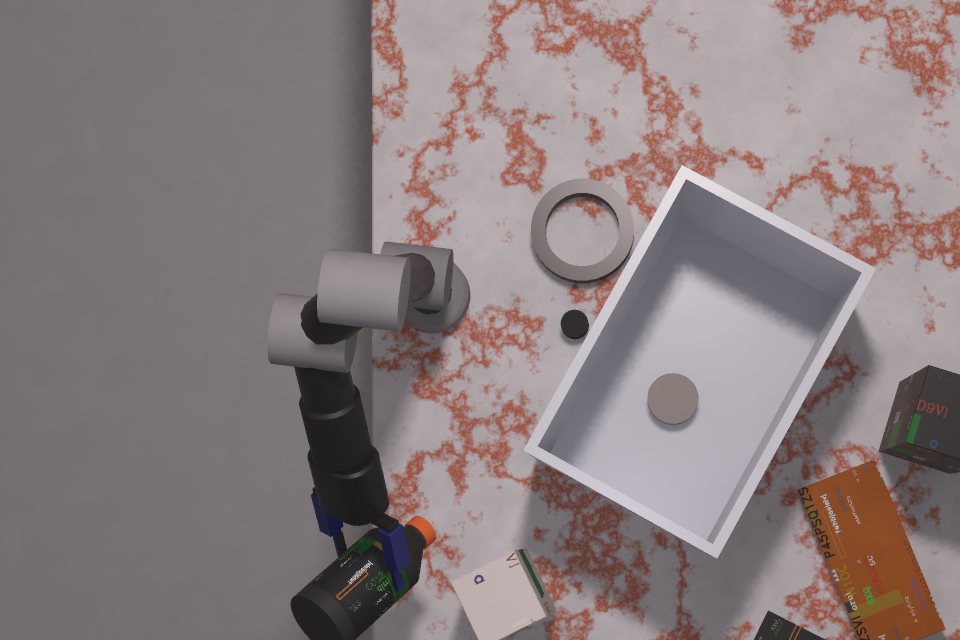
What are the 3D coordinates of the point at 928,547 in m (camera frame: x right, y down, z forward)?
(0.449, 0.228, 1.954)

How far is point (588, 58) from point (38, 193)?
101.7 cm

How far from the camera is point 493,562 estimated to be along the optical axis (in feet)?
5.873

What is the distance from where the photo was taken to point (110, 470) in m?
2.685

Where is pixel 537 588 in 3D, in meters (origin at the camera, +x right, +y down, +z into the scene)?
(0.055, 0.255, 1.849)

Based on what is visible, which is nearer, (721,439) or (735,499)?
(735,499)

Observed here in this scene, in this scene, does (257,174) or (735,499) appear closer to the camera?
(735,499)

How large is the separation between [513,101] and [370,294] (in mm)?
560

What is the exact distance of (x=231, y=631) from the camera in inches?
104.23

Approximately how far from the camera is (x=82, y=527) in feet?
8.791

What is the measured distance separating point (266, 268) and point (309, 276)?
2.42 inches

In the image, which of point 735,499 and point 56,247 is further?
point 56,247

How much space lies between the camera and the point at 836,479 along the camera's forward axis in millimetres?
1943

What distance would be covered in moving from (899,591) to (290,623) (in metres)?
0.992

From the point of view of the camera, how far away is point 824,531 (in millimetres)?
1938

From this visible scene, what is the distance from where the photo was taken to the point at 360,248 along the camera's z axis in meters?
2.689

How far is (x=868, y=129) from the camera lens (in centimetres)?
200.4
